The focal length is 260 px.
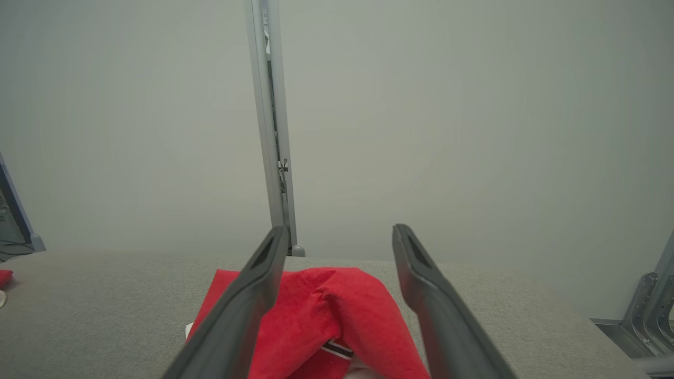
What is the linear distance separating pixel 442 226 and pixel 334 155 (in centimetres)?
33.0

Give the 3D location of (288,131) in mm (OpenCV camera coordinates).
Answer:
(-121, -198, 655)

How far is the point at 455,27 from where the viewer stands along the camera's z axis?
522 millimetres

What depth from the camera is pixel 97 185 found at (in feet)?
2.547

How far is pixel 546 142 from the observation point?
55.8cm

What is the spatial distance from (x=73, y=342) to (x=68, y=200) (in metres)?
0.816

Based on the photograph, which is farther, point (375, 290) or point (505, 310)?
point (505, 310)

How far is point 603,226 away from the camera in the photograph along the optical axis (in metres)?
0.590

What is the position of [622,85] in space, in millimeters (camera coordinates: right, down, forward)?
(581, -255, 494)

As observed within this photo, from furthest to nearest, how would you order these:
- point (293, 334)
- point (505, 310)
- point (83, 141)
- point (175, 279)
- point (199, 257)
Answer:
point (83, 141) > point (199, 257) > point (175, 279) > point (505, 310) > point (293, 334)

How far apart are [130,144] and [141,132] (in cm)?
5.7

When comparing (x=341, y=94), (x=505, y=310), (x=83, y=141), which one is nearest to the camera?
(x=505, y=310)

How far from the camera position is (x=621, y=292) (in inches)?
24.97

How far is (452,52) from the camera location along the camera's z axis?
21.18 inches

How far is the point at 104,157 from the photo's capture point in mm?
740

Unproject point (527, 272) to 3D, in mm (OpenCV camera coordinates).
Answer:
(497, 162, 664)

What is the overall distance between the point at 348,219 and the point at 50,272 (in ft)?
1.968

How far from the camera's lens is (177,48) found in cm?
61.1

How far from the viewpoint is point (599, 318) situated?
2.202ft

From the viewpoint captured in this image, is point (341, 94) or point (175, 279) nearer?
point (175, 279)

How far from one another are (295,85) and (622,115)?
71.1 centimetres

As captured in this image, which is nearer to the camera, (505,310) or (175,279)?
(505,310)

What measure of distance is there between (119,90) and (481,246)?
40.63 inches
